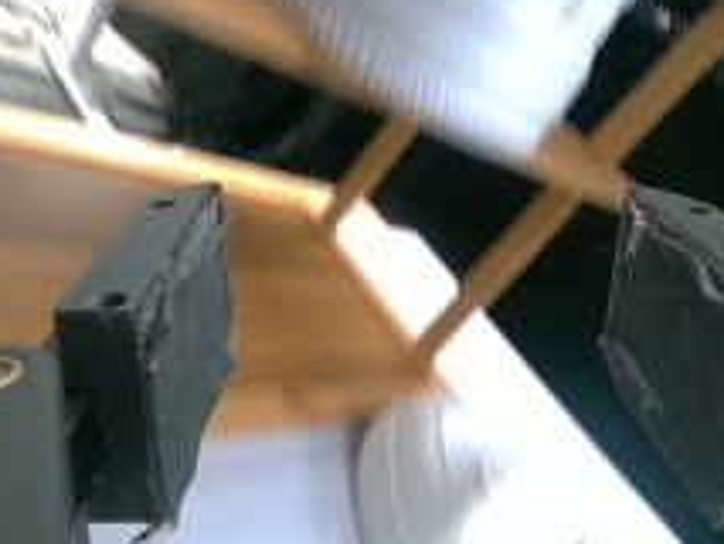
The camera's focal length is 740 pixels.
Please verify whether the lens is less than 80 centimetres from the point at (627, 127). yes
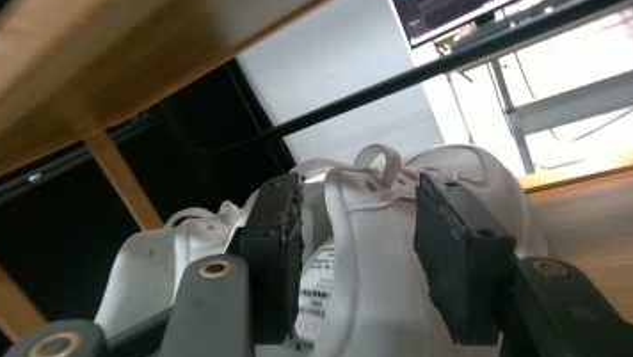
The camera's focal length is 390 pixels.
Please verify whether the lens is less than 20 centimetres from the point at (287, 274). yes
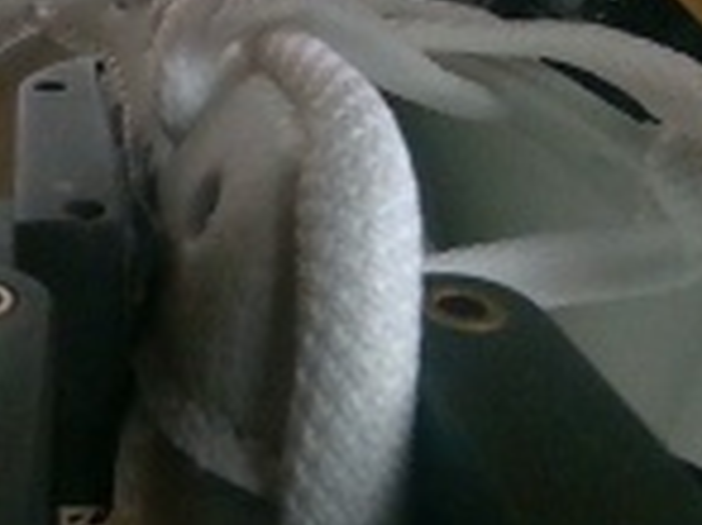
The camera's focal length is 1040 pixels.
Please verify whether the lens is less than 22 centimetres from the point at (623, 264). yes
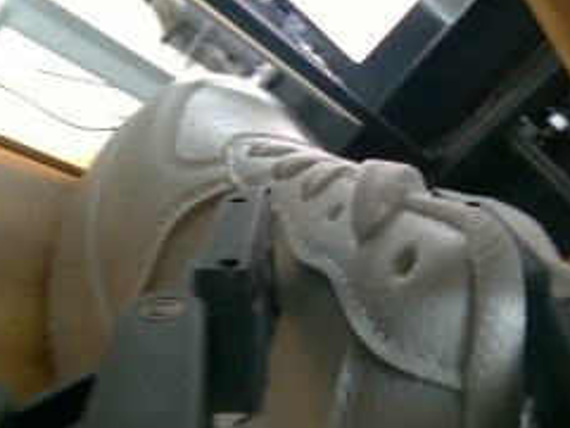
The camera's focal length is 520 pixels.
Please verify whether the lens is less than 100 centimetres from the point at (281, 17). no
